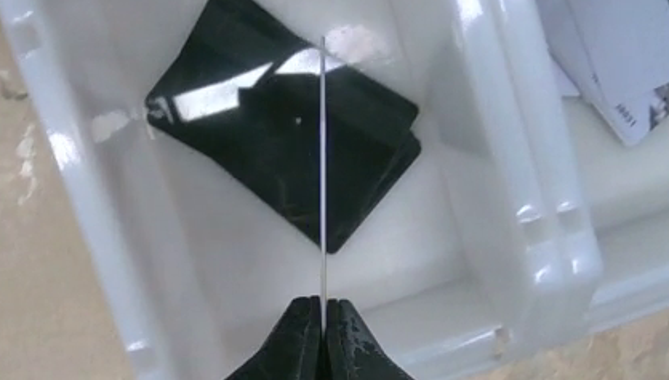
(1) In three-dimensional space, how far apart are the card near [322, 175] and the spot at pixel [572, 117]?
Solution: 9.7 centimeters
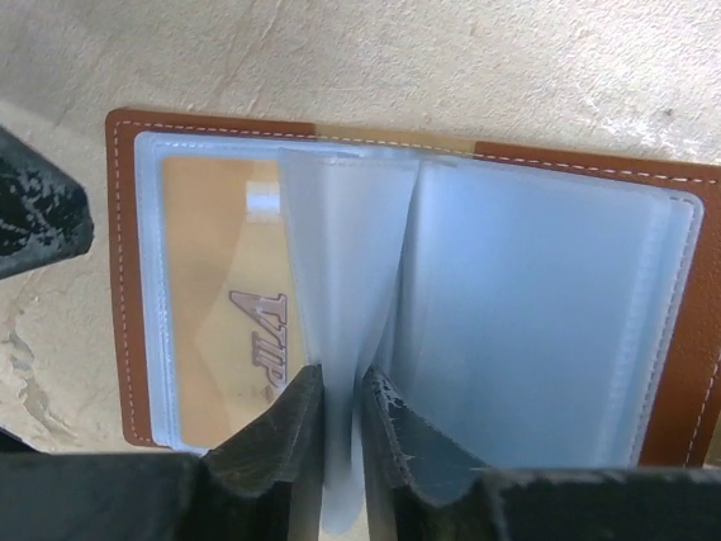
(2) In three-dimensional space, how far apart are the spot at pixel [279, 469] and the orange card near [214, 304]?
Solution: 8.7 centimeters
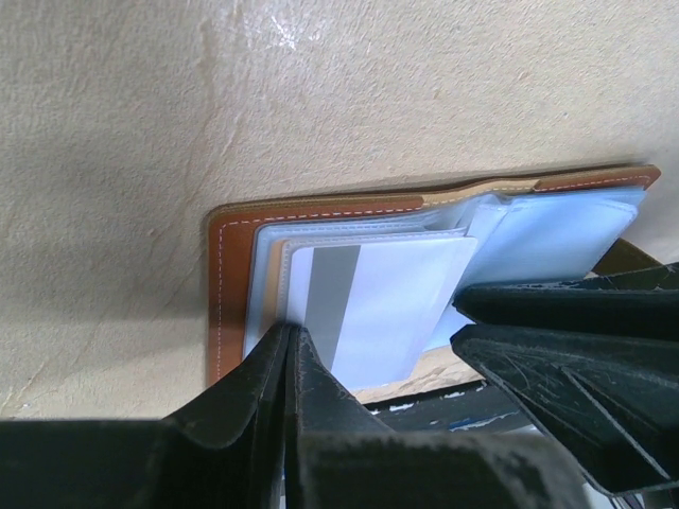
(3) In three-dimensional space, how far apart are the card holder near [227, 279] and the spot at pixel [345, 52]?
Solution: 6.6 centimeters
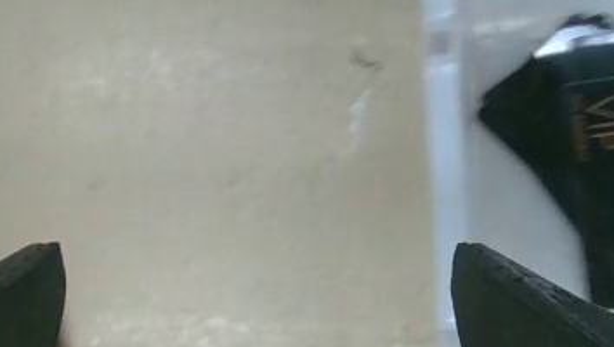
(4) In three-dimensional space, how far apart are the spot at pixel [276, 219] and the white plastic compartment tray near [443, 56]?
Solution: 12.7 centimeters
